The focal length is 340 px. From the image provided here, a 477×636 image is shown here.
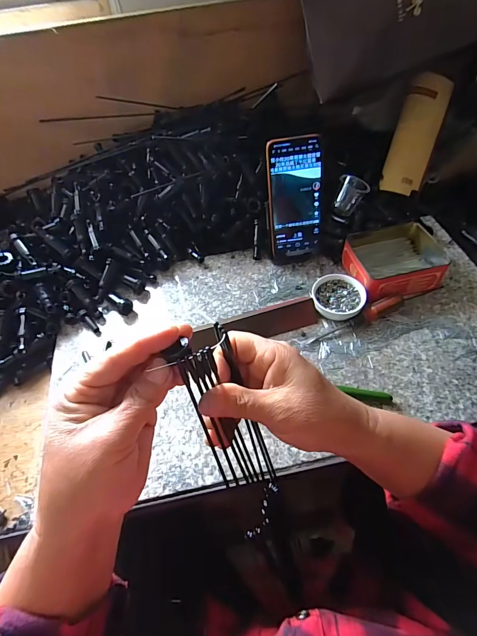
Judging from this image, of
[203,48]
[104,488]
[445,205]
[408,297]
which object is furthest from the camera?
[445,205]

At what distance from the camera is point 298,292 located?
52.0 centimetres

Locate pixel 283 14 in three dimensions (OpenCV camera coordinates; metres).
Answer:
(0.071, -0.486, 0.550)

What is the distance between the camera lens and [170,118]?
2.036ft

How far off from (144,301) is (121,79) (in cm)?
39.6

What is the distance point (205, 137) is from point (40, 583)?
58.4 centimetres

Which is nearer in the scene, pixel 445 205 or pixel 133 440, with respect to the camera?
pixel 133 440

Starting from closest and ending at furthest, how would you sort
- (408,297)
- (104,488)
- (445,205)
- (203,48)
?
(104,488)
(408,297)
(203,48)
(445,205)

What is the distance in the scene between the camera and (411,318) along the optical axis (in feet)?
1.573

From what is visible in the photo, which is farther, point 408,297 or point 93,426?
point 408,297

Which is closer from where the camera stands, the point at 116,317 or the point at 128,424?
the point at 128,424

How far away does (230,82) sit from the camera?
617 millimetres

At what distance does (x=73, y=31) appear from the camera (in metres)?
0.542

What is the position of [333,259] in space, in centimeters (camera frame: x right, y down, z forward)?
(15.4, -9.5, 55.8)

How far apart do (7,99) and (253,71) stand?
42.3cm

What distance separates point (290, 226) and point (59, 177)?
0.433m

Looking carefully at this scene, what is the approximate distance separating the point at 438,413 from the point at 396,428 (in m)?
0.189

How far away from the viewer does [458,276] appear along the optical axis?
0.525 metres

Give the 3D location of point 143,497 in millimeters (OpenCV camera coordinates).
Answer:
(-101, 190, 364)

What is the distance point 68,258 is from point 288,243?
34.5cm

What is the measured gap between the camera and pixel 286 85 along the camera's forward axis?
0.648 meters

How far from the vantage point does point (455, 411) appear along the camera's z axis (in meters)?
0.397

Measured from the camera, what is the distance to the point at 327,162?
66.0cm
